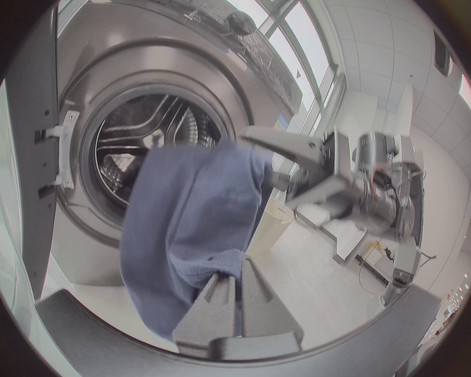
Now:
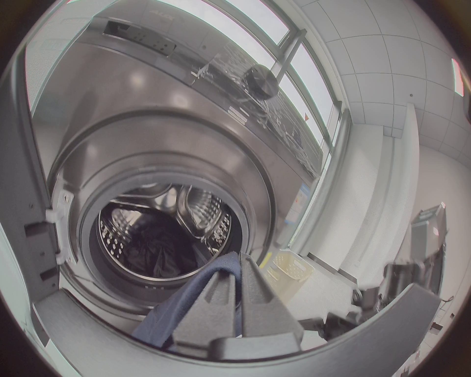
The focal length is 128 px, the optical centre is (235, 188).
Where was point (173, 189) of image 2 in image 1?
[160, 130]
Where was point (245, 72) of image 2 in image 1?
[227, 15]
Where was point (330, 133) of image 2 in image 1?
[323, 94]
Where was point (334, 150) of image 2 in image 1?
[324, 111]
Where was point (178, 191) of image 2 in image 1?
[166, 130]
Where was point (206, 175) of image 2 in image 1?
[193, 89]
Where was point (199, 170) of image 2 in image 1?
[187, 85]
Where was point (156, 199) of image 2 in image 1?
[145, 139]
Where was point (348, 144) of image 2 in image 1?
[340, 108]
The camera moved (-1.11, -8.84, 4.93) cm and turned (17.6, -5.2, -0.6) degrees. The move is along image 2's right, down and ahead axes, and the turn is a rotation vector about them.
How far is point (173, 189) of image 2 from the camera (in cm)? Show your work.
In image 1: (160, 130)
Lens distortion: too large to triangulate
Estimated depth ~ 42.0 cm
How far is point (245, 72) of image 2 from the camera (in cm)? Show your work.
In image 1: (227, 15)
Lens distortion: too large to triangulate
Estimated depth ~ 14.9 cm
